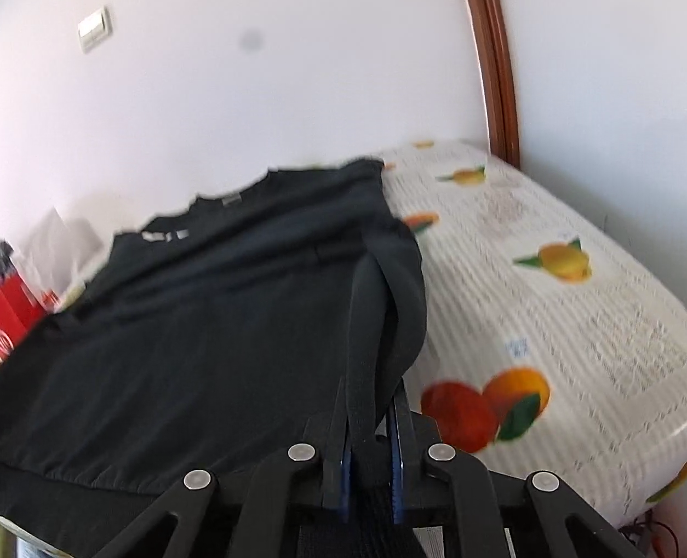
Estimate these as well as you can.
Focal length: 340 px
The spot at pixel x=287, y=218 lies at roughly 41.4 centimeters from the camera.
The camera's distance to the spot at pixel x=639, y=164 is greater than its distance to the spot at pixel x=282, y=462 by 23.3 centimeters.
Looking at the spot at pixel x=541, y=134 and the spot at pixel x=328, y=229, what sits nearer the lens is the spot at pixel x=328, y=229.
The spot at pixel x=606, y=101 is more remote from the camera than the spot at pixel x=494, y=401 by 14.7 centimeters.
